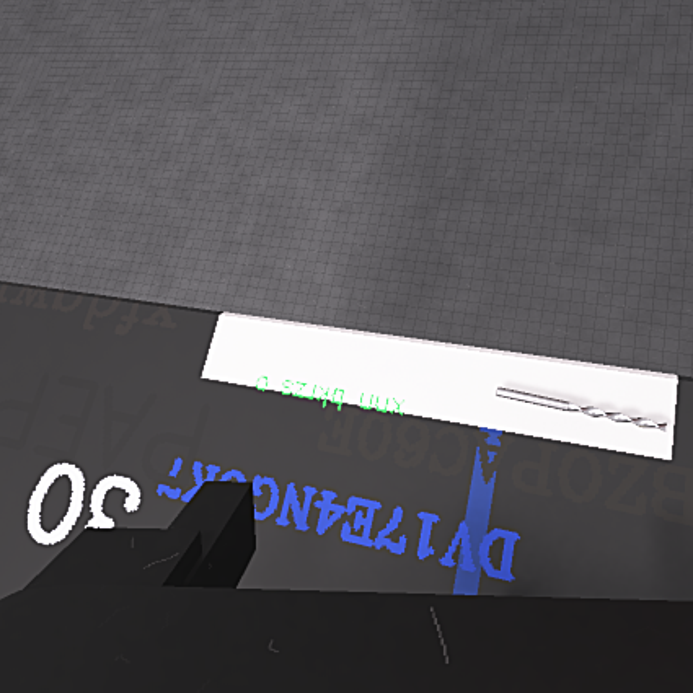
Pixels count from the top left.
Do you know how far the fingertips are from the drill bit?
About 7.6 centimeters from the drill bit.
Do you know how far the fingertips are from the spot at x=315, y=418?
About 10.3 centimeters from the spot at x=315, y=418.
